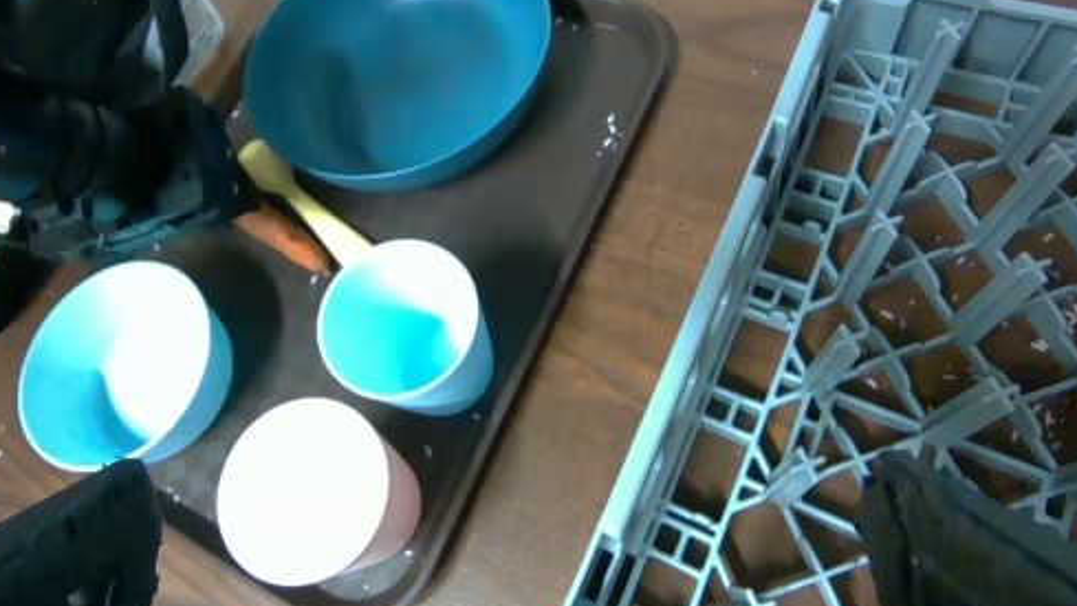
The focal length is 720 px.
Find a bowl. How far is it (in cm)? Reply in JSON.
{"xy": [128, 366], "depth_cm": 44.6}
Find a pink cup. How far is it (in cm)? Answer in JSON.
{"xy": [318, 483], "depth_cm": 30.5}
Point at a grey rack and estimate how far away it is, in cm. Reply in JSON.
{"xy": [959, 261], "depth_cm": 35.7}
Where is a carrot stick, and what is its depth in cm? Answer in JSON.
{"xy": [265, 223], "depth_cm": 45.5}
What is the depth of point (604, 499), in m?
0.357
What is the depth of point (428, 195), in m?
0.454
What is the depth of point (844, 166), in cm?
39.6
